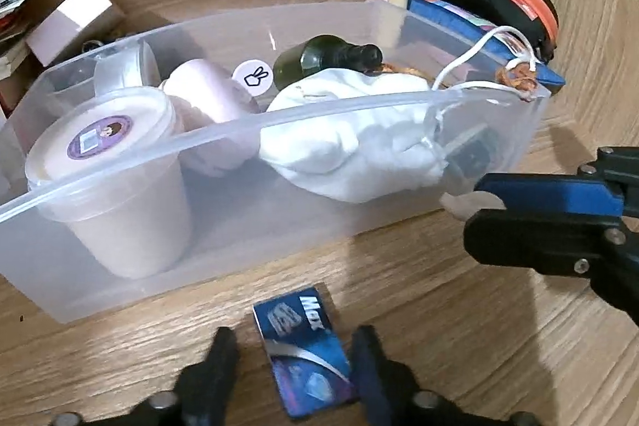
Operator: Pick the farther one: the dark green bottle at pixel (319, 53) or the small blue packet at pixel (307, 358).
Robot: the dark green bottle
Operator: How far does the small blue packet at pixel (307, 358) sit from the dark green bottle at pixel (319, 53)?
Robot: 16.3 cm
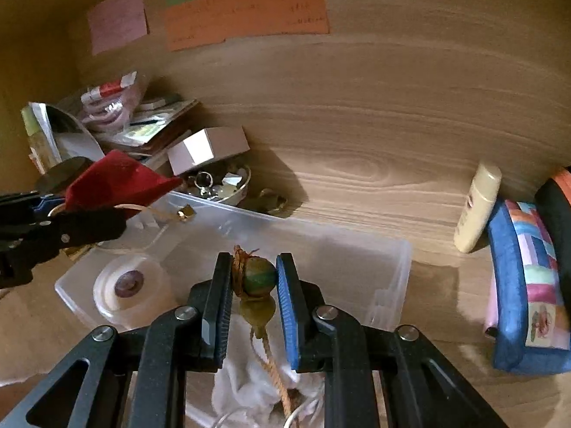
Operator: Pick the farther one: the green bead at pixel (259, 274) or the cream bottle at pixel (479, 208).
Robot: the cream bottle
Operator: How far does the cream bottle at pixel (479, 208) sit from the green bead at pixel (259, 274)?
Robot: 23.3 cm
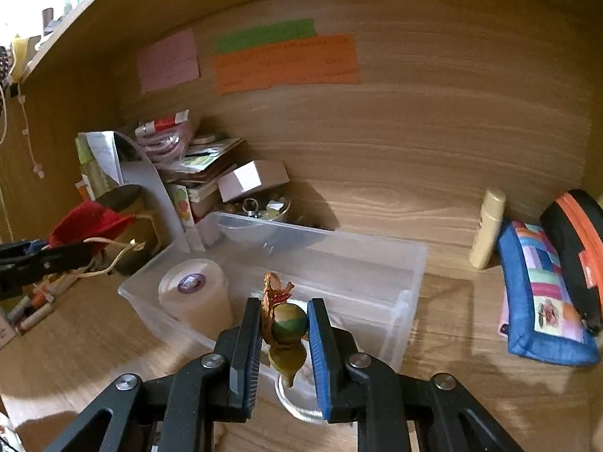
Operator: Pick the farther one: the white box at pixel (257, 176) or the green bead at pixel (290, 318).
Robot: the white box
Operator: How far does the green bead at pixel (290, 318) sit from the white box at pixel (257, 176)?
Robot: 25.7 cm
